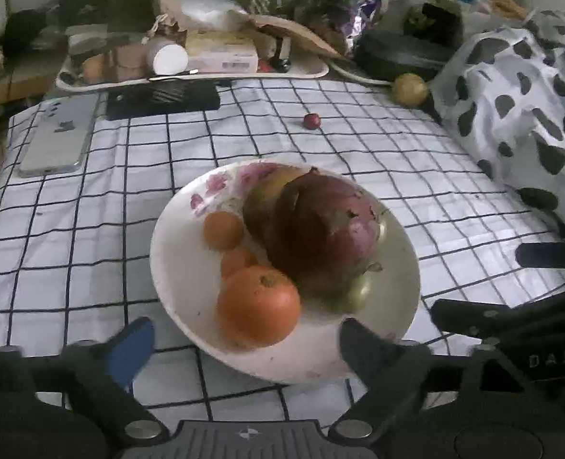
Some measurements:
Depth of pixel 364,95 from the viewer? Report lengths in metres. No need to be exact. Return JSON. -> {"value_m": 0.54}
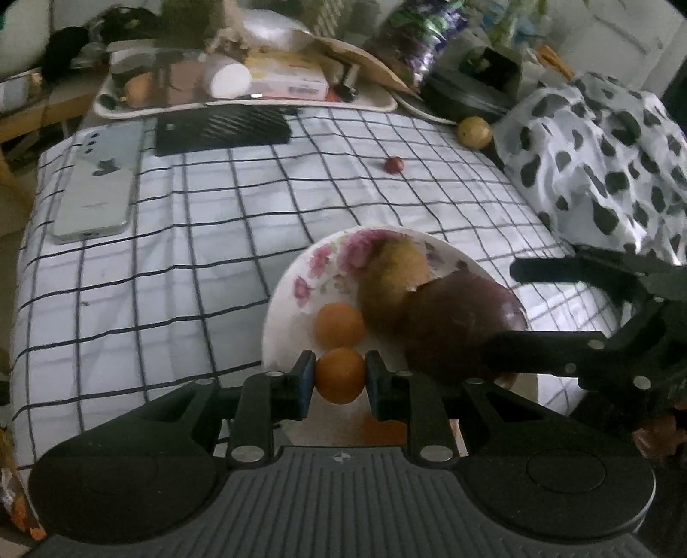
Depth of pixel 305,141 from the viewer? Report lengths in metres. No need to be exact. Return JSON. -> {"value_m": 0.33}
